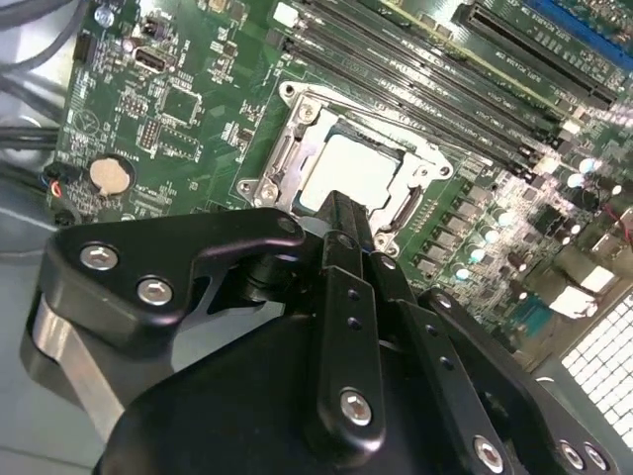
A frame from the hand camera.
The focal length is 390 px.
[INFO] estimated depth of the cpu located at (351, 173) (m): 0.206
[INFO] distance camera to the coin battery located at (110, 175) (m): 0.203
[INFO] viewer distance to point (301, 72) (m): 0.190
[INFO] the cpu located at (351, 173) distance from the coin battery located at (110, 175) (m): 0.126
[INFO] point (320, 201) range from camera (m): 0.213
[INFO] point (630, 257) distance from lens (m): 0.220
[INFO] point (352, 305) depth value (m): 0.089
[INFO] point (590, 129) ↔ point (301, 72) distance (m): 0.159
